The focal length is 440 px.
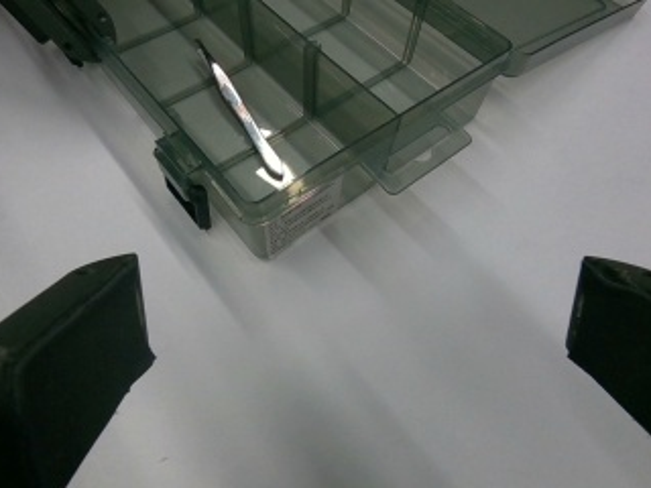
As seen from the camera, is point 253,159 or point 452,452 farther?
point 253,159

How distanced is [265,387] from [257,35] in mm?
156

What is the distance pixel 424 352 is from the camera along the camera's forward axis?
0.157m

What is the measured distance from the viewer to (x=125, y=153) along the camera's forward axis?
7.61 inches

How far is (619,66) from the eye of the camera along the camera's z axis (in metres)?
0.237

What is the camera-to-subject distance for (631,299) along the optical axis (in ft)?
0.255

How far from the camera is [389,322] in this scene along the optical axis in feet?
0.532

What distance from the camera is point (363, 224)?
18.2cm

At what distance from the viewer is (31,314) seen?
6.3 centimetres

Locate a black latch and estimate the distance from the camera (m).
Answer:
(186, 190), 0.152 m

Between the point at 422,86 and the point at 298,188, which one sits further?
the point at 422,86

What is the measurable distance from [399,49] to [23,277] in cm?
20.0

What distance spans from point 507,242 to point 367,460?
0.331 feet

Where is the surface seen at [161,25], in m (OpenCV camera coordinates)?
(-0.088, -0.117, 0.234)

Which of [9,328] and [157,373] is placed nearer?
[9,328]

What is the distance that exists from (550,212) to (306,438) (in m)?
0.136

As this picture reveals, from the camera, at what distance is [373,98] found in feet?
0.520

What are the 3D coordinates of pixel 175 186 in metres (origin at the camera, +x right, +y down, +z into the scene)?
(-0.053, -0.021, 0.157)
